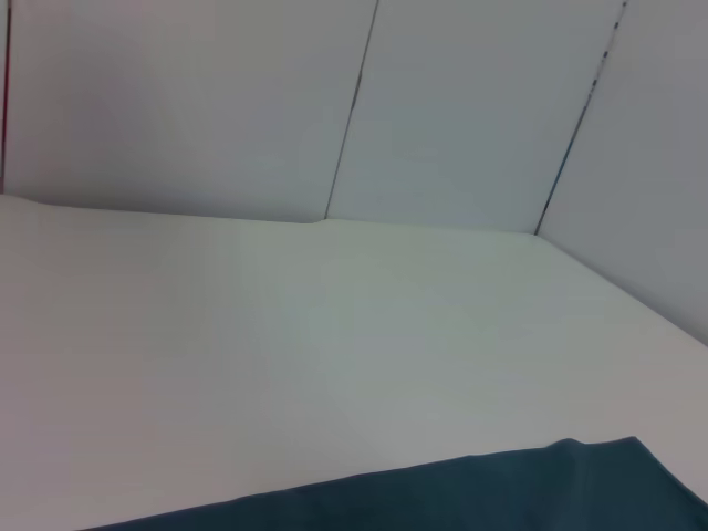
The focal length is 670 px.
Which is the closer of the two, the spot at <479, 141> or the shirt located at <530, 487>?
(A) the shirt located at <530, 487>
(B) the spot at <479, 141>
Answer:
A
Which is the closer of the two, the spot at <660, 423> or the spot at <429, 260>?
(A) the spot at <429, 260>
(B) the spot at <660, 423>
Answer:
B
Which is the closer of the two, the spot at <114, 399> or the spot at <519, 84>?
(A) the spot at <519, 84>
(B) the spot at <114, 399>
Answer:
B
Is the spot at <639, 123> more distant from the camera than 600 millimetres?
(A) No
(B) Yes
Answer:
B
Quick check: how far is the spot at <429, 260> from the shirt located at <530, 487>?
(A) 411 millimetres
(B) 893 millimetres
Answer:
A
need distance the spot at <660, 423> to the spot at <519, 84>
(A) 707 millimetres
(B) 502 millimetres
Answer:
B
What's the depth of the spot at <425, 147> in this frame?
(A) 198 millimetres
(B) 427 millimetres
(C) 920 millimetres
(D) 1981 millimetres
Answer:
C
